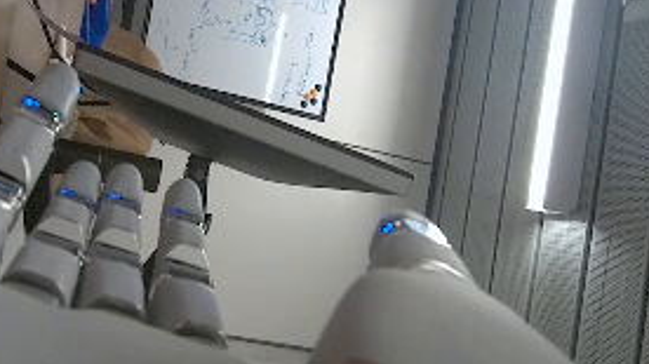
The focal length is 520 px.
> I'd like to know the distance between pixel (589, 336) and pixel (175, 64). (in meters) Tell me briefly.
1.59 meters
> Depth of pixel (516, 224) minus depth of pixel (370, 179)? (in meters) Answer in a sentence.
That's about 1.49 meters.
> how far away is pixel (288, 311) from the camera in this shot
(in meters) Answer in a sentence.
Pixel (288, 311) sits about 2.29 meters away.
